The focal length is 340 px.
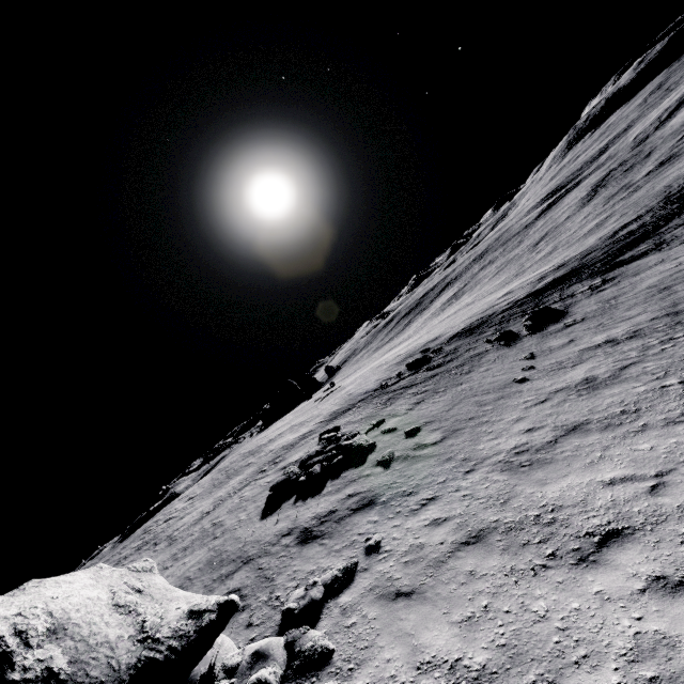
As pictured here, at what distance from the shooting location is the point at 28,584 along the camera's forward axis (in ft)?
20.2

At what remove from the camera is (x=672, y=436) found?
6.79 metres

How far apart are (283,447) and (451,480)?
55.2 ft

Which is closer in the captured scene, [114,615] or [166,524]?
[114,615]

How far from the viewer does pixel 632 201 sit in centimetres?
3425

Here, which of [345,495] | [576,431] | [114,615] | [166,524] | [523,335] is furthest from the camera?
[166,524]

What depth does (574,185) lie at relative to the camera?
243 ft

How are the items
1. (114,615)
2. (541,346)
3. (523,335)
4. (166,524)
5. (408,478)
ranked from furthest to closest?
(166,524) > (523,335) > (541,346) > (408,478) > (114,615)

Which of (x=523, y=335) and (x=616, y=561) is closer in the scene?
(x=616, y=561)

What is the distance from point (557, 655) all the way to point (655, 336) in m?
12.1

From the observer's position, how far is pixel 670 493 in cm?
554

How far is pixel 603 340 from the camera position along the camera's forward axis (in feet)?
45.7

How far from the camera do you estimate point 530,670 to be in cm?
410

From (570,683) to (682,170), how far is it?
44.2 metres

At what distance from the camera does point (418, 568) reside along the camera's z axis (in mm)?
6703

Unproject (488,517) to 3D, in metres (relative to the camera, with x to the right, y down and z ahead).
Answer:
(3.06, 3.66, 7.12)

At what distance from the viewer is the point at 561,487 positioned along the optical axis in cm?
693

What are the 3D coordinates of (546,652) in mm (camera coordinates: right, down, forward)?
(2518, 3819, 4207)

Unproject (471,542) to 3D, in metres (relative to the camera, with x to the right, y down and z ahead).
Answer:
(2.53, 3.91, 6.68)

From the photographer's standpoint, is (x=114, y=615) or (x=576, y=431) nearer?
(x=114, y=615)

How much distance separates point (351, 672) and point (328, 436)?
1218 cm

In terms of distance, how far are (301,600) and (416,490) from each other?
411cm

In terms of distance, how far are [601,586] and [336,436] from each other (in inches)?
512
